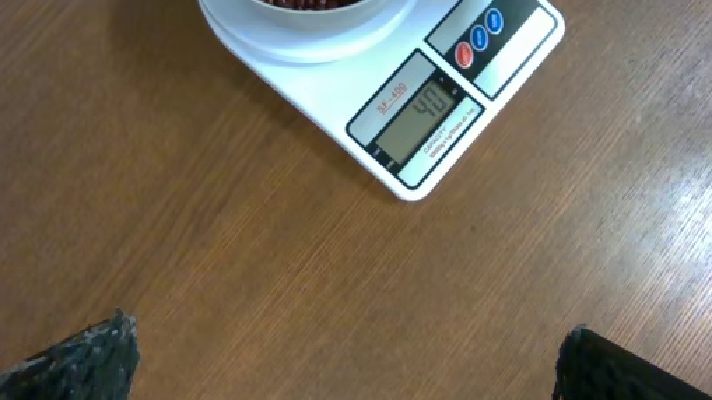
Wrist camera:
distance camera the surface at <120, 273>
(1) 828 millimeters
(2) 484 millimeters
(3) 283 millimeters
(3)
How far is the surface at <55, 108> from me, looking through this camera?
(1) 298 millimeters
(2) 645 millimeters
(1)
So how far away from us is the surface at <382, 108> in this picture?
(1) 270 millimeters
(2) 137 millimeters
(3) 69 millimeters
(1)
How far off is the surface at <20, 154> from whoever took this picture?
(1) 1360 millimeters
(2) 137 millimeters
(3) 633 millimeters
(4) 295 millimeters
(4)
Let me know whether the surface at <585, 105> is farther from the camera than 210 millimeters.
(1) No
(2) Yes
(2)
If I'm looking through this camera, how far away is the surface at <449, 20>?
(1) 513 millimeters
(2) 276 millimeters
(2)
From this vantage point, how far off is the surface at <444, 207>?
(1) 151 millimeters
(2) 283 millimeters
(2)
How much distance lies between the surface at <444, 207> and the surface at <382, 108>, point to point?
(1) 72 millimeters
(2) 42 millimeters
(1)
